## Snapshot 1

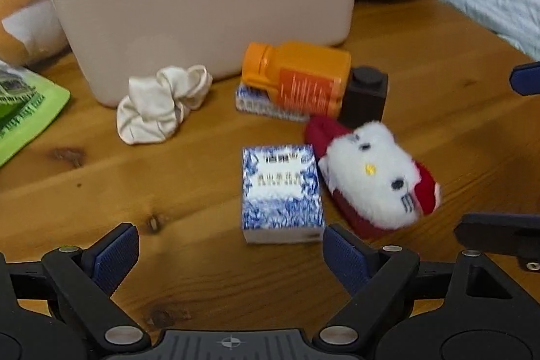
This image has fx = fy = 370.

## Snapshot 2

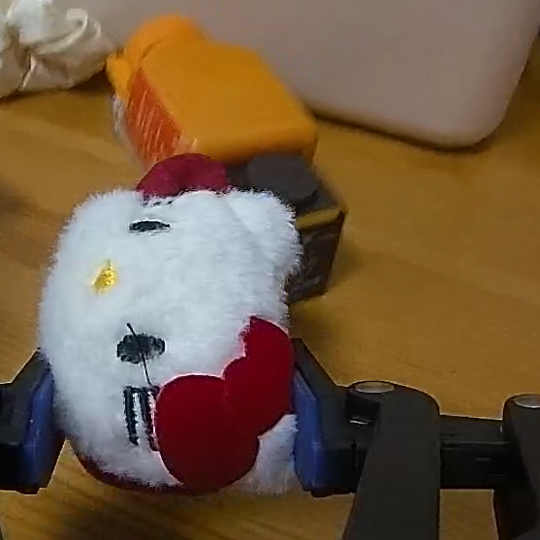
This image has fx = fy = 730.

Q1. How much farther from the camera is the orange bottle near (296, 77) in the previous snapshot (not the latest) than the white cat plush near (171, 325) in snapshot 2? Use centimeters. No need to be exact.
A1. 14 centimeters

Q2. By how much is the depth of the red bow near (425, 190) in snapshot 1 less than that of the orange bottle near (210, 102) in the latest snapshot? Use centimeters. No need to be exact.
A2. 6 centimeters

